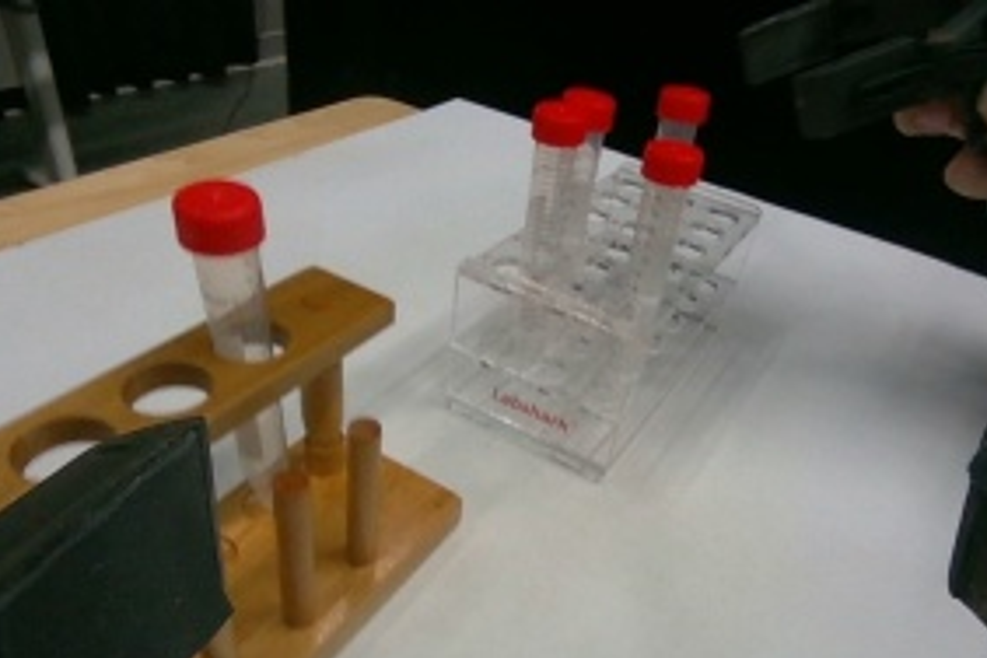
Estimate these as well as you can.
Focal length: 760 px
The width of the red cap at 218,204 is 2 cm.
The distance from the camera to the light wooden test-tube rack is 22 cm.
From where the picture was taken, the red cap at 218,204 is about 18 cm away.
